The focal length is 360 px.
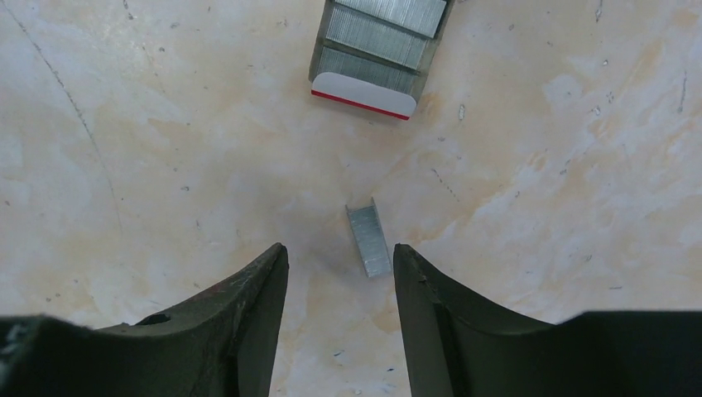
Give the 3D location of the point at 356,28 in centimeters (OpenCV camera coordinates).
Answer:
(0.2, -5.9, 12.1)

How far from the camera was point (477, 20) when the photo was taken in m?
0.131

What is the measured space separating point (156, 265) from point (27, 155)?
0.065m

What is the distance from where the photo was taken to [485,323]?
6.7cm

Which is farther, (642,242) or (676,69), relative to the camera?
(642,242)

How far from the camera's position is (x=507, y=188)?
162 millimetres

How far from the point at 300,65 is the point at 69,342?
117mm

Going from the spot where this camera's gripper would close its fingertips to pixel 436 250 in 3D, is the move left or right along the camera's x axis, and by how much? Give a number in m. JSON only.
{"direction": "right", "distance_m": 0.045}

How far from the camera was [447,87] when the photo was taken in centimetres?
14.0

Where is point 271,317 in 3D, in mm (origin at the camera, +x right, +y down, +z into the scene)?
(-26, 38, 117)

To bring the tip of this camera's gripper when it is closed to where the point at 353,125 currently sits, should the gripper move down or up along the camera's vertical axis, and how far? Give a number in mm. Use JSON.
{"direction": "up", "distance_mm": 51}

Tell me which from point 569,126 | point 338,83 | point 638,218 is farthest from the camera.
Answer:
point 638,218

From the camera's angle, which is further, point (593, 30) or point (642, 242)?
point (642, 242)

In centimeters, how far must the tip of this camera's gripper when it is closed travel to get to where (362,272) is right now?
3.2

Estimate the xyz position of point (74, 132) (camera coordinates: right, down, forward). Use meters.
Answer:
(-0.106, -0.026, 0.136)

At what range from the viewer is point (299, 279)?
17.4 centimetres

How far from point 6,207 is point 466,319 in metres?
0.183

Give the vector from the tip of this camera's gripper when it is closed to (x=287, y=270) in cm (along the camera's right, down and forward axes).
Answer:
(-2.2, 0.9, 0.0)

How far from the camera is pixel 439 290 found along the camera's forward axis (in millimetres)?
93

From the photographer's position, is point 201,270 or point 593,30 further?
point 201,270

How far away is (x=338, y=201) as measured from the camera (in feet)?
0.518

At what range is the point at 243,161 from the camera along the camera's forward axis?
5.76 inches

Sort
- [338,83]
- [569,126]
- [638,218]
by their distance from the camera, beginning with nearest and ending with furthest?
[338,83]
[569,126]
[638,218]

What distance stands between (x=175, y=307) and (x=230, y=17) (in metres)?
0.098

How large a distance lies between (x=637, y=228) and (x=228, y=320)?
199 millimetres

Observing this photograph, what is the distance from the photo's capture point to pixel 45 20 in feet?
0.392

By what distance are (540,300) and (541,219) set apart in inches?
2.06
